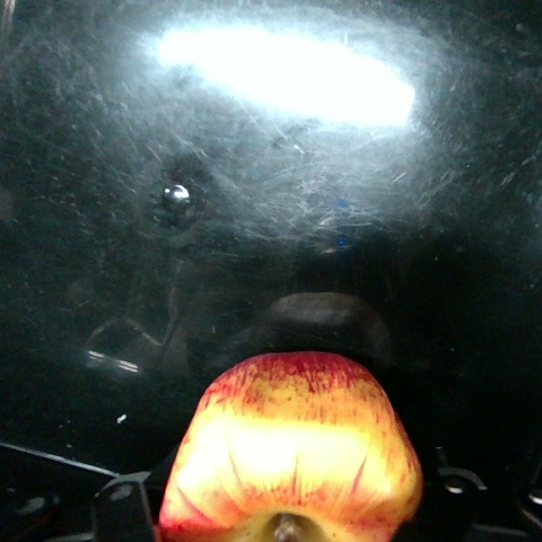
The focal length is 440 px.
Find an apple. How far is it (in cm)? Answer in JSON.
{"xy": [296, 452], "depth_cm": 9.6}
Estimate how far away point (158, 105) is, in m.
0.14
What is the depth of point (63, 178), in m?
0.14
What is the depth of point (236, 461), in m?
0.10
